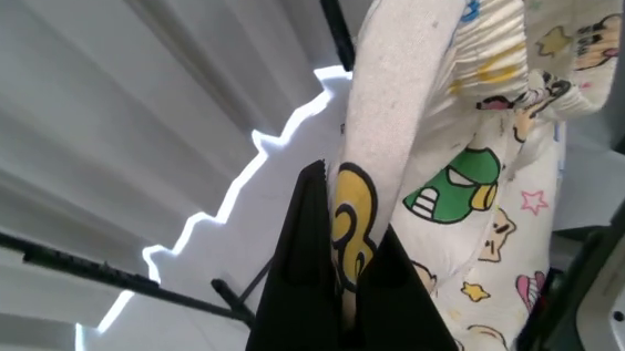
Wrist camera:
Relative to the camera, point (2, 168) sits at a depth of 0.768 m.
The vector from point (54, 175) to point (255, 37) has a length of 0.658 m.
Measured from the camera, point (84, 134) is 0.849 m away.
From where the picture was taken, point (44, 123) is about 0.778 m away.
From the lens, point (293, 127) is about 1.338 m away.
With point (54, 175) set to zero depth, point (255, 37) sits at 0.220 m.
Point (162, 337) sits 1.115 m from the camera.
